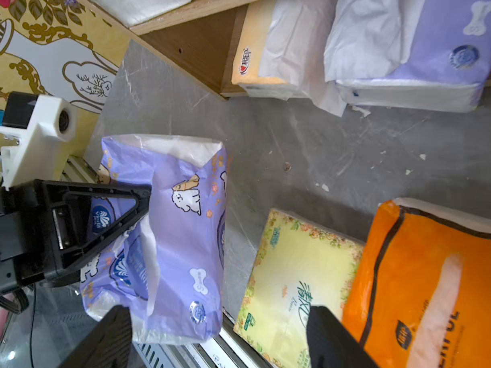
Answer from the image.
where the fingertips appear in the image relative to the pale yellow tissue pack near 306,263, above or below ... below
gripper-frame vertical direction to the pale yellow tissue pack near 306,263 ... down
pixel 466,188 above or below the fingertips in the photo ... above
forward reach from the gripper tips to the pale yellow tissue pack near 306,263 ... 11.6 cm
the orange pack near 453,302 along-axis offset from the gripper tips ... 5.2 cm
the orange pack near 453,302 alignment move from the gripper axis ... right by 14.5 cm; down by 5.6 cm
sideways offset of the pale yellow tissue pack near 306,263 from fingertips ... right by 8.0 cm
